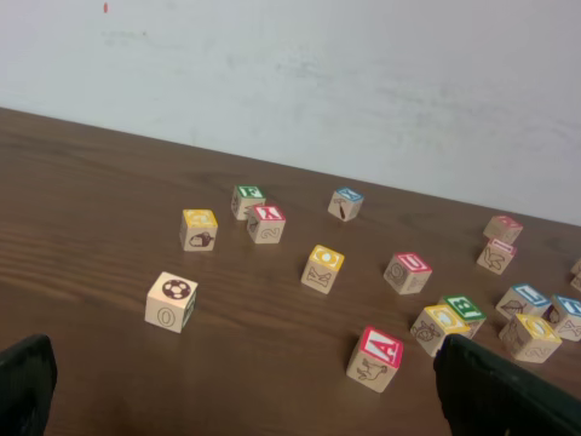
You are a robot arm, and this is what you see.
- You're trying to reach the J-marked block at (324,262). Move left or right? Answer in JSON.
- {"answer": "right"}
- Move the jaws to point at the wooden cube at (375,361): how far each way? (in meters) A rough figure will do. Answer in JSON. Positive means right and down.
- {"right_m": 0.10, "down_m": 0.15}
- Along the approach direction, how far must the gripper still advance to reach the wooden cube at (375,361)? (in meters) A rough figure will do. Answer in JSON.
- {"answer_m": 0.14}
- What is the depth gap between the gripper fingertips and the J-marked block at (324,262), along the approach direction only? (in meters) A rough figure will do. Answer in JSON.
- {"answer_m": 0.24}
